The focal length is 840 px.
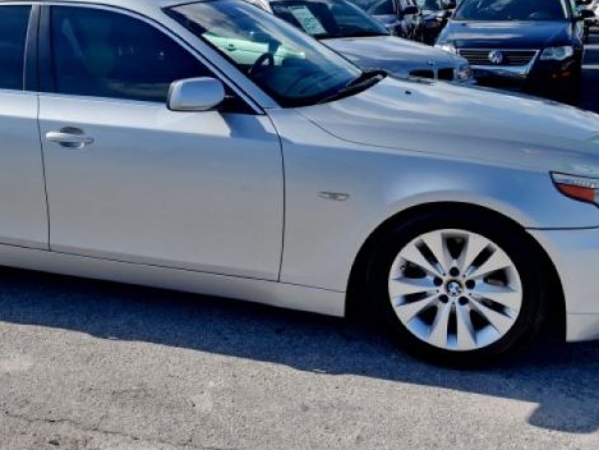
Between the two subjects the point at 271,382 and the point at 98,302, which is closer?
the point at 271,382

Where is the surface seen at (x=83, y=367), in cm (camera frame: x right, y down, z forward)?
(-99, 65, 381)

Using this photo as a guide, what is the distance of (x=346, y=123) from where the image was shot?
3.83 m

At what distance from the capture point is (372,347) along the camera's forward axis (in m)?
4.05

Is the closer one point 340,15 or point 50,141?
point 50,141

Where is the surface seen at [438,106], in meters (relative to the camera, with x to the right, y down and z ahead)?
(0.67, -0.58, 4.13)

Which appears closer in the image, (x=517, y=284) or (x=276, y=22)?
(x=517, y=284)

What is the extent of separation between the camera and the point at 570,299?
3622 mm

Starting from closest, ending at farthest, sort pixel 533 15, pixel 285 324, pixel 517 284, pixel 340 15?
pixel 517 284, pixel 285 324, pixel 340 15, pixel 533 15

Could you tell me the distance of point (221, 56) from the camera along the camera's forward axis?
397cm

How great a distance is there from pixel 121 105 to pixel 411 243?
1.54 metres

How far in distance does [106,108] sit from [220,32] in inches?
28.1

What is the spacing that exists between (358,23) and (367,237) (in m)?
6.29

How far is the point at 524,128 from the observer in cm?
388

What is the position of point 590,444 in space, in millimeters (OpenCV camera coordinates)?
(1084, 815, 3321)

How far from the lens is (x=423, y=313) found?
383cm

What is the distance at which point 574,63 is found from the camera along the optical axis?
417 inches

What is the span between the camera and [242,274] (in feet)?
13.0

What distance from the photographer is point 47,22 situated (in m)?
4.19

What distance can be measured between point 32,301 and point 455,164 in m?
2.42

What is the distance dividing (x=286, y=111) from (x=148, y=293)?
56.1 inches

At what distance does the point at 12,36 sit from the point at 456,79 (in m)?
5.57

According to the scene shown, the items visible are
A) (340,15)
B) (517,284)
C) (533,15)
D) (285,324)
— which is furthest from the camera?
(533,15)
